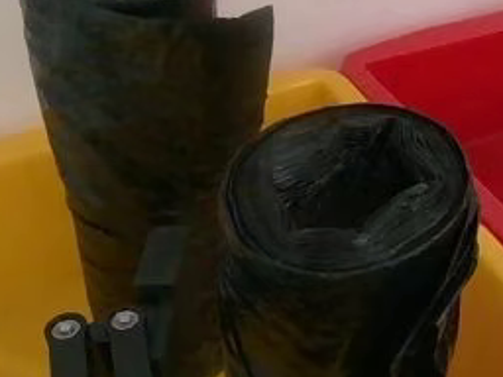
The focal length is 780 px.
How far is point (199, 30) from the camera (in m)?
0.170
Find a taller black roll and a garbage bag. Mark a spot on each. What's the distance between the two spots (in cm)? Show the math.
Taller black roll: pixel (130, 87), depth ≈ 18.0 cm
Garbage bag: pixel (346, 264), depth ≈ 11.7 cm
Offset across the image ≈ 5.9 cm
Depth offset = 18.0 − 11.7 = 6.3 cm
Total distance = √(offset across the image² + depth offset²) = √(5.9² + 6.3²) = 8.6 cm
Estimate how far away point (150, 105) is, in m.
0.184
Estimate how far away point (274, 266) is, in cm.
11.8
